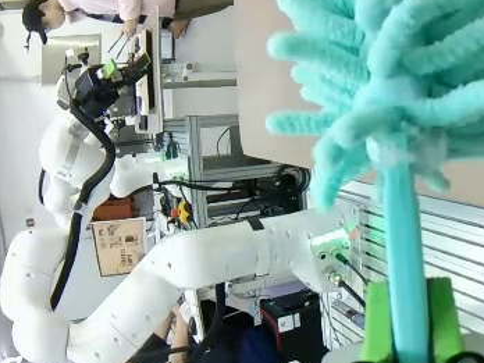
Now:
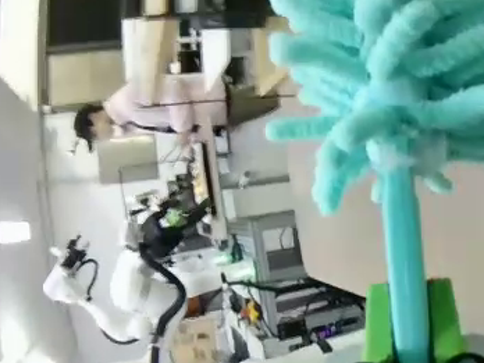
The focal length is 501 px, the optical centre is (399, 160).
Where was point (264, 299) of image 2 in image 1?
[196, 199]
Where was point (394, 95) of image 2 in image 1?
moved
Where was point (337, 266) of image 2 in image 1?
[274, 137]
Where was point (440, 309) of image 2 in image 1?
on the gripper
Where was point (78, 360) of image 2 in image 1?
hidden
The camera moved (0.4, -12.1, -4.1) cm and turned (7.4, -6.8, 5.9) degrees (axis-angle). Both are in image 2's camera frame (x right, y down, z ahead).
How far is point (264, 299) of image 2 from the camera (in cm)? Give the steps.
Match in image 1: (196, 199)
Lens distortion: too large to triangulate
Depth ≈ 233.2 cm
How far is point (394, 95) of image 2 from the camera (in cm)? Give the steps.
Match in image 1: it moved, so can't triangulate
Depth ≈ 12.9 cm
